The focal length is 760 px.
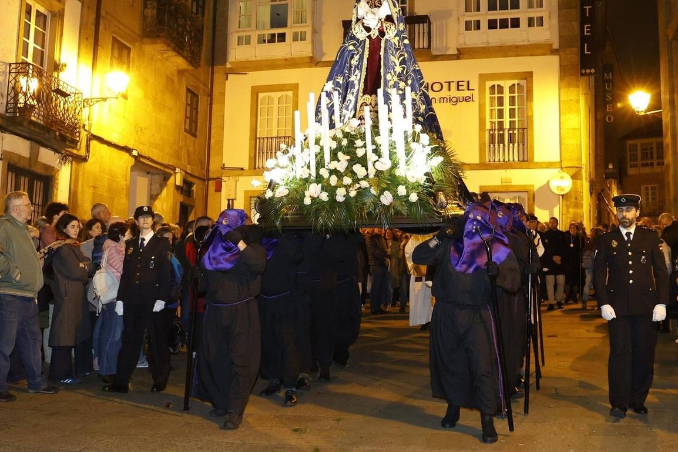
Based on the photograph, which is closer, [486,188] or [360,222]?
[360,222]

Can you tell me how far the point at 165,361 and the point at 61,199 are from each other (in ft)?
34.5

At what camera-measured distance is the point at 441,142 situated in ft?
24.9

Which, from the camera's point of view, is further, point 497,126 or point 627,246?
point 497,126

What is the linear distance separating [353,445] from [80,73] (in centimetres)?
1496

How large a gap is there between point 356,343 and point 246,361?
5.43 meters

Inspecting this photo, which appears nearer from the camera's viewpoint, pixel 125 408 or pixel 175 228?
pixel 125 408

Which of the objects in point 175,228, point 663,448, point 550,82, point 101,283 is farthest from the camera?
point 550,82

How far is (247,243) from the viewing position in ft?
23.1

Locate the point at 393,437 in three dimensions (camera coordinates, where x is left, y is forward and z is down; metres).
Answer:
(-0.45, 6.27, 1.73)

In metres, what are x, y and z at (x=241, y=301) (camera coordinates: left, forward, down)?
(0.91, 7.07, 0.70)

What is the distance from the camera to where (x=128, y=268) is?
27.4 ft

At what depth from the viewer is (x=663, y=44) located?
2064 centimetres

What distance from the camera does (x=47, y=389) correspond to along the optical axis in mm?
8192

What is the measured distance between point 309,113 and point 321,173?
131 centimetres

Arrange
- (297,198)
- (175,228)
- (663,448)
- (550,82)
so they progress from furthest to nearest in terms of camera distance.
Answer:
(550,82) > (175,228) > (297,198) > (663,448)

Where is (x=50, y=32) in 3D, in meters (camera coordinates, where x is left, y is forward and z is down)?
(6.68, 17.56, -4.49)

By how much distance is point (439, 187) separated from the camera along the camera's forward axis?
22.9ft

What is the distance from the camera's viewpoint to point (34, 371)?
801cm

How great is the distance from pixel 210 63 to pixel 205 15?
1.62 metres

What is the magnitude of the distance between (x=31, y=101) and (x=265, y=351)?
10496 mm

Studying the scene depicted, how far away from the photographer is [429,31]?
24677 millimetres

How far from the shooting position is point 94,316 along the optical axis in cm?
921
